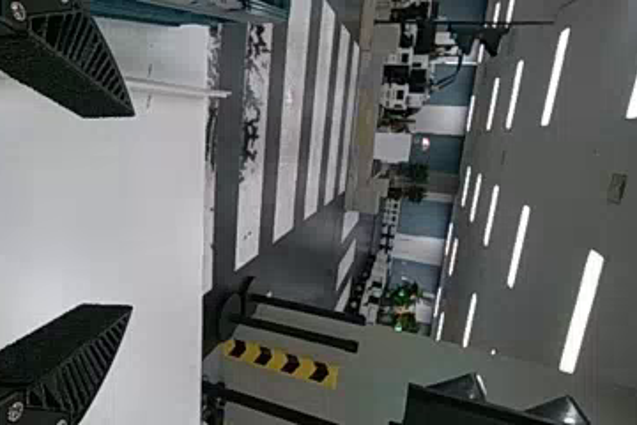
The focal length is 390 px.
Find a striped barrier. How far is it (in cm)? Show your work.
Position in the image: (305, 369)
Endpoints: (223, 344), (337, 378)
Span in pixels = √((337 − 223)² + (378 − 344)²) = 119 px
True span ≈ 78.5 cm
Depth = focal length × true span / span in pixels = 390 × 78.5 / 119 = 257.3 cm
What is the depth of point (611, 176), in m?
3.348
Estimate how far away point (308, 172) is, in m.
4.091
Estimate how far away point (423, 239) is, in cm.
1354.2
